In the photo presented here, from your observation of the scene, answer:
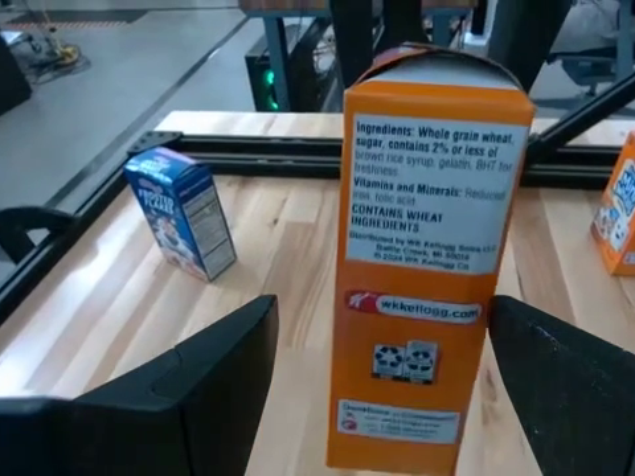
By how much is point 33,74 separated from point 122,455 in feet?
14.673

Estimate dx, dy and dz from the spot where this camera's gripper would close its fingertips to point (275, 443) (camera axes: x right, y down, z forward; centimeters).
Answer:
(-4.9, 13.3, 21.2)

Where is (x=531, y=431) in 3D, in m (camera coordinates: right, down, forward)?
(0.044, 0.040, 0.084)

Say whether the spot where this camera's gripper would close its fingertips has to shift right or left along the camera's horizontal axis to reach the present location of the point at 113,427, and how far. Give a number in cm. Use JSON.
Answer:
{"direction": "left", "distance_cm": 4.0}

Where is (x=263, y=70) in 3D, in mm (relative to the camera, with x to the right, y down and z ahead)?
(-252, -800, 2075)

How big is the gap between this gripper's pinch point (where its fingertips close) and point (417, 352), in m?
0.015

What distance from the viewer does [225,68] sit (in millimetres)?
3436

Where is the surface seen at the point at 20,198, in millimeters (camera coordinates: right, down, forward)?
(-1511, -199, 2295)

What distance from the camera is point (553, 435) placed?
0.076 m

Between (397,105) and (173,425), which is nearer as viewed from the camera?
(173,425)

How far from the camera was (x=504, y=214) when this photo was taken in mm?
93

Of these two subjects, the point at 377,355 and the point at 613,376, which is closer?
the point at 613,376

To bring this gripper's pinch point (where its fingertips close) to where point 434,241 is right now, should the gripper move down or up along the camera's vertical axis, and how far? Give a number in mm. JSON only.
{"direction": "up", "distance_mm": 19}

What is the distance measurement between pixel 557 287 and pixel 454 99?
378mm

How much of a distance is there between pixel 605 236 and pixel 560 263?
54 millimetres

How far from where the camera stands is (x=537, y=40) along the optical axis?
0.099m

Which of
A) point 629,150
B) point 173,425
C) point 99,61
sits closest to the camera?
point 173,425

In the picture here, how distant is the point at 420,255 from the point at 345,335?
0.031 m

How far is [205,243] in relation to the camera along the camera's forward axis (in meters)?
0.426

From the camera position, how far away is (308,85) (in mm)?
2016

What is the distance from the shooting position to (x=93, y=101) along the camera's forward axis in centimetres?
318.0

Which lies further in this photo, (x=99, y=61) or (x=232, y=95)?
(x=99, y=61)

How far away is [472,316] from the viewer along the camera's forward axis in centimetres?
10.6

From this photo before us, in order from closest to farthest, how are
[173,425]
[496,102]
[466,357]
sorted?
[173,425] < [496,102] < [466,357]

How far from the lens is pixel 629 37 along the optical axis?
1.593 m

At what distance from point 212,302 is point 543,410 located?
38.5 cm

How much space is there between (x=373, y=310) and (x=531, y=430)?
0.045 metres
